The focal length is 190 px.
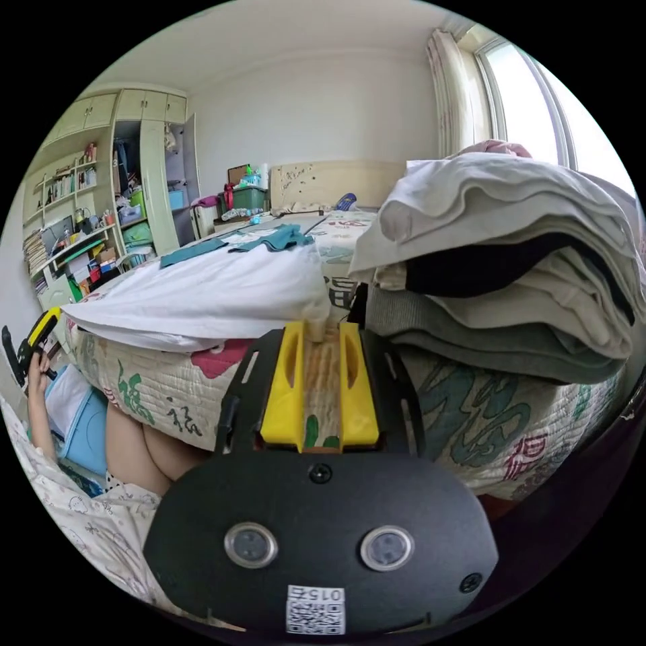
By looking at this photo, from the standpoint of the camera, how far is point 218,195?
7.773 ft

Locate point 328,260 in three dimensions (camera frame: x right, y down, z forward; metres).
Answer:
(0.012, -0.176, 0.484)

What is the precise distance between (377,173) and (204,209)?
2778mm

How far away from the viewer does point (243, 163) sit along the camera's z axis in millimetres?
2348

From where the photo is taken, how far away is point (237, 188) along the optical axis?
7.330 ft

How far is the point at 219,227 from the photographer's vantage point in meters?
2.33

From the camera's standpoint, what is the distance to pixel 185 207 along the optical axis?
9.002ft

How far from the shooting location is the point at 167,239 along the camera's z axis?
2522 millimetres

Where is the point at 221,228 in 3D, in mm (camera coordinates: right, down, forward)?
(-1479, -1421, 2306)

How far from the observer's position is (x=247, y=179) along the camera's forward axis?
225.7cm

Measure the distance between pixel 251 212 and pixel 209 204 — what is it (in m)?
0.85

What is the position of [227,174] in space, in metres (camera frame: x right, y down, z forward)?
(-1.680, -2.659, 2.430)

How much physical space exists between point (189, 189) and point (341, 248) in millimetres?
4104

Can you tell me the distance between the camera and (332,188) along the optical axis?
243.9 cm

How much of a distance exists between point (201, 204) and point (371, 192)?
2.67m

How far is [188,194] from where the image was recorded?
260.8 cm
